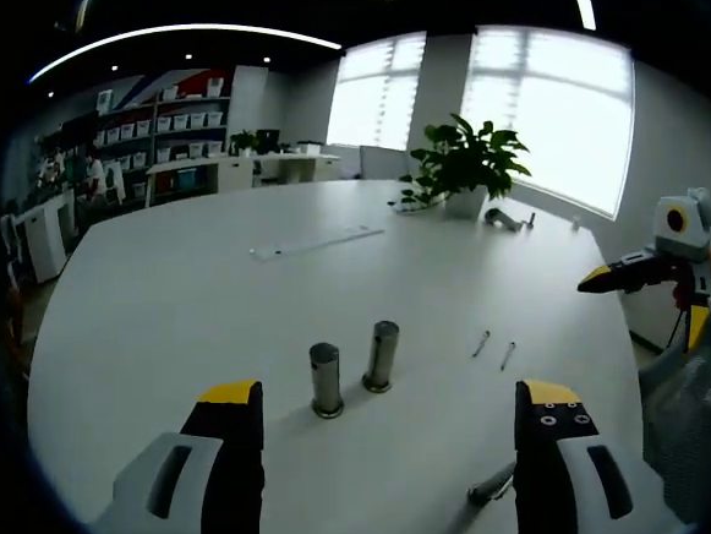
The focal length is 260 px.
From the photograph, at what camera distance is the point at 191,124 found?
3435 mm

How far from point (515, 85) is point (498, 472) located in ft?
9.387

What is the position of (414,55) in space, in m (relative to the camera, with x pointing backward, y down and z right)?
(-2.435, -2.701, 0.650)

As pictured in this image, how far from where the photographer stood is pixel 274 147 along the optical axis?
10.649ft

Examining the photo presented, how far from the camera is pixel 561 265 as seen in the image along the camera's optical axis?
20.78 inches

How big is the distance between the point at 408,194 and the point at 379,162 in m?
1.020

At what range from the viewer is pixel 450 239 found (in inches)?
22.93

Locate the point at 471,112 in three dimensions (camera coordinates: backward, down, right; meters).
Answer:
(-2.145, -1.624, 1.153)

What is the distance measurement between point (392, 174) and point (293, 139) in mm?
3897

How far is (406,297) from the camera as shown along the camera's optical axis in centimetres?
34.2

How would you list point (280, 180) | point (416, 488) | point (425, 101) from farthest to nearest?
point (280, 180), point (425, 101), point (416, 488)

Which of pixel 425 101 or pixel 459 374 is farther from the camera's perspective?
pixel 425 101

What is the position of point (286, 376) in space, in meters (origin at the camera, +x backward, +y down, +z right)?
(-0.209, 0.095, -0.062)

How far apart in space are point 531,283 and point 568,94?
94.73 inches

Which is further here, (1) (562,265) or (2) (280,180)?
(2) (280,180)

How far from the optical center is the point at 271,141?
3.210m

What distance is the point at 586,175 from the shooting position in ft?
4.856

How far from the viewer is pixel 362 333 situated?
10.65 inches

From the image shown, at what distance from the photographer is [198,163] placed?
7.576 ft

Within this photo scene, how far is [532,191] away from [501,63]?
4.664 ft

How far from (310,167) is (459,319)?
124.99 inches

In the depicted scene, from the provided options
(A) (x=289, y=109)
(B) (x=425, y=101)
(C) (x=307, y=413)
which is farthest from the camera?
(A) (x=289, y=109)
